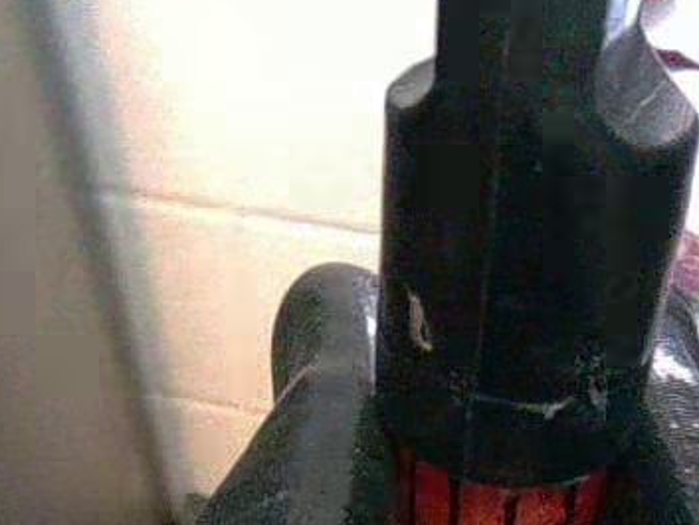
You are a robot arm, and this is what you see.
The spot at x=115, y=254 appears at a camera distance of 724 millimeters.
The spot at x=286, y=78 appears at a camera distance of 583 millimeters.
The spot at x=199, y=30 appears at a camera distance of 583 millimeters.
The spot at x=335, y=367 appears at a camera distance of 78 millimeters.
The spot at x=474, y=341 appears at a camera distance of 61 millimeters.
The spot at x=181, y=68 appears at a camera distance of 602 millimeters.
